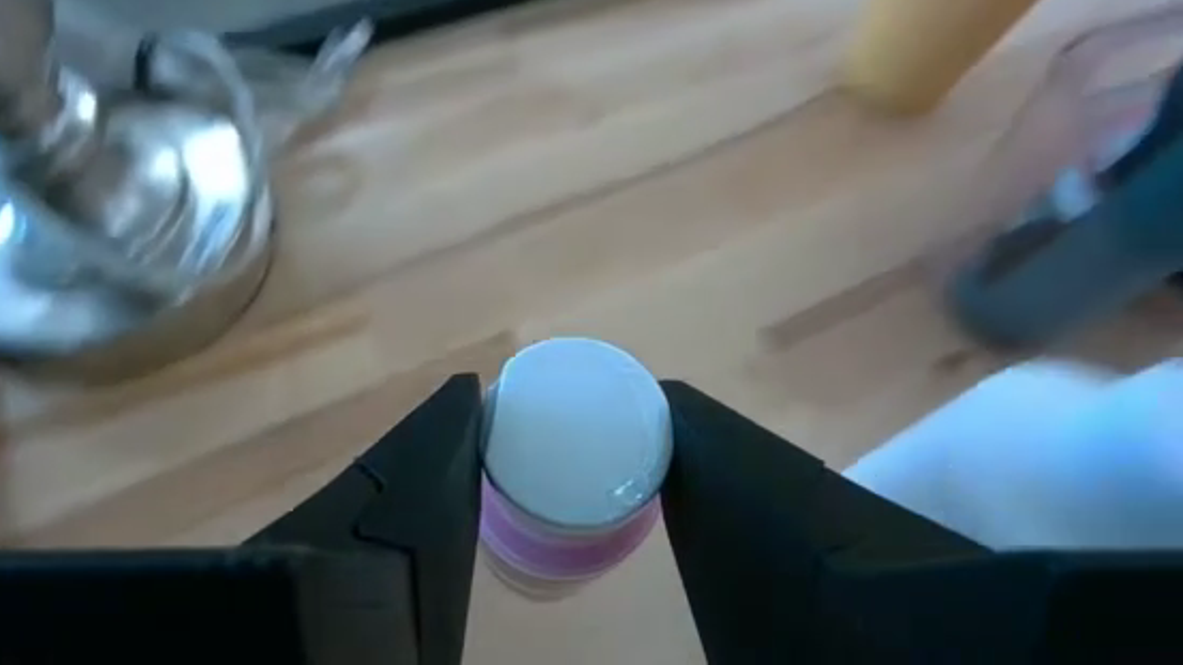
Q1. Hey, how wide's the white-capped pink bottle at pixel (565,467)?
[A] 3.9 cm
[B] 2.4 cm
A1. B

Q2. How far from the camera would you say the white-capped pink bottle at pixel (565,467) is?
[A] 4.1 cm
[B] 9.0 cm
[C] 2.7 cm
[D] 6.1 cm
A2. B

